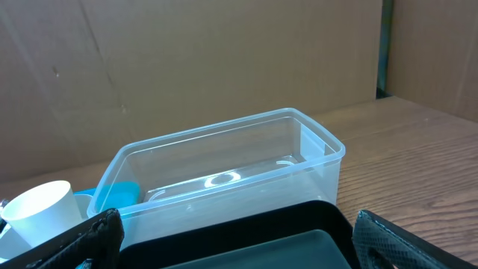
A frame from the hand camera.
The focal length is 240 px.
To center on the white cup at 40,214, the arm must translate left.
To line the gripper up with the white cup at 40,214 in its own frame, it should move 23.9cm left and 13.9cm down.
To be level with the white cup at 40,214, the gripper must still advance 15.1cm.
